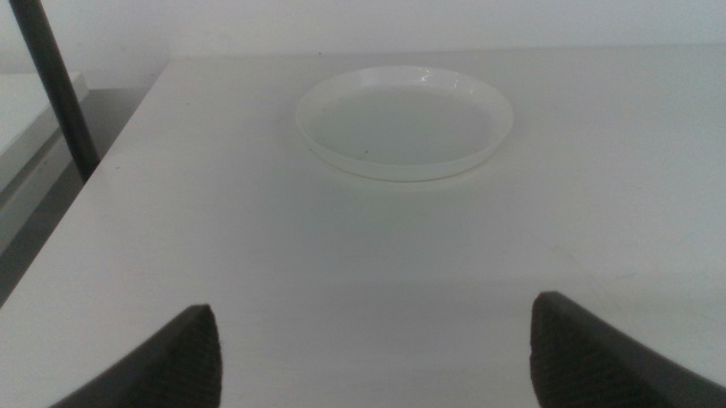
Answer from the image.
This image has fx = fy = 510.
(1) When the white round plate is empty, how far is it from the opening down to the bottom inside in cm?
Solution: 1.6 centimetres.
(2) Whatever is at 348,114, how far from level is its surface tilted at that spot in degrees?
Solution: 1 deg.
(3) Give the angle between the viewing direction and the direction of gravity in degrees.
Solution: 53 deg.
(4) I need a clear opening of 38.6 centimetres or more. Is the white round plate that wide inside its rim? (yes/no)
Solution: No.
